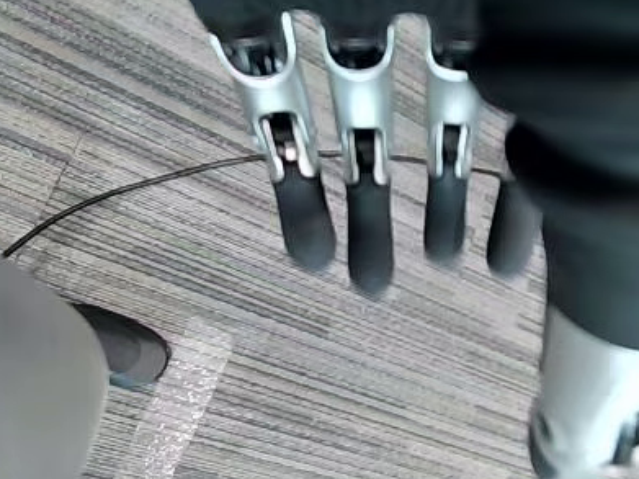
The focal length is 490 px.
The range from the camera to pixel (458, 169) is 5.9 inches.
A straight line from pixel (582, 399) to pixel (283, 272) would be 21.2 inches long.
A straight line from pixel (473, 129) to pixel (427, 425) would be 23.0 inches long.
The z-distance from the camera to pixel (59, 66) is 23.8 inches.
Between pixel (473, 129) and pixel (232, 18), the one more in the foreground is pixel (232, 18).
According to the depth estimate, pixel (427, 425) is 25.2 inches from the camera.
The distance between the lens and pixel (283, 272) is 24.8 inches.
